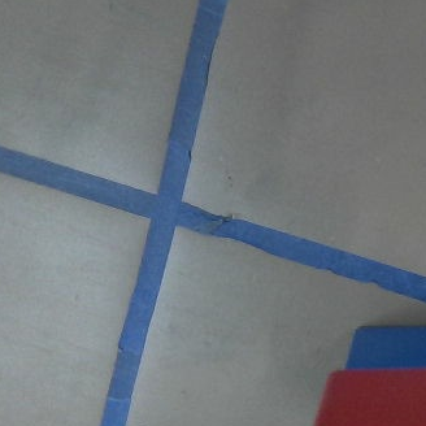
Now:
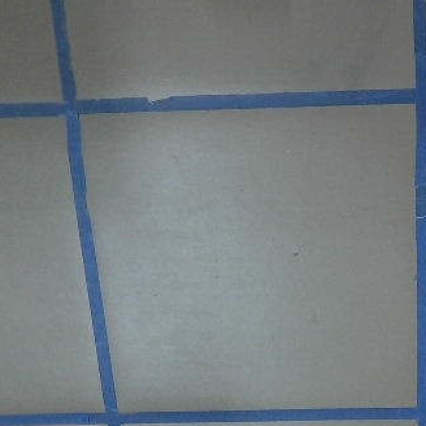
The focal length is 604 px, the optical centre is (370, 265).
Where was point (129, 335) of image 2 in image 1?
out of view
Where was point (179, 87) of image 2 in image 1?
out of view
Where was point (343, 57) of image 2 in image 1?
[48, 104]
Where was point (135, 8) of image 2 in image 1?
out of view
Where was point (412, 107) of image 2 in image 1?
[144, 222]
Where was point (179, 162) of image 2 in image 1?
out of view
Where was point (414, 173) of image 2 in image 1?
[122, 328]
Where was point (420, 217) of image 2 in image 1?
[114, 398]
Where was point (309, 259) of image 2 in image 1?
out of view
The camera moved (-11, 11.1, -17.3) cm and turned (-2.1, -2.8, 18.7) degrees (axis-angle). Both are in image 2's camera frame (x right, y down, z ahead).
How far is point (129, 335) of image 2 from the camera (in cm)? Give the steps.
Match in image 1: out of view, so can't triangulate
Depth by eye ≈ 46.3 cm
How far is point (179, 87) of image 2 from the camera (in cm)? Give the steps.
Match in image 1: out of view, so can't triangulate
Depth by eye ≈ 41.7 cm
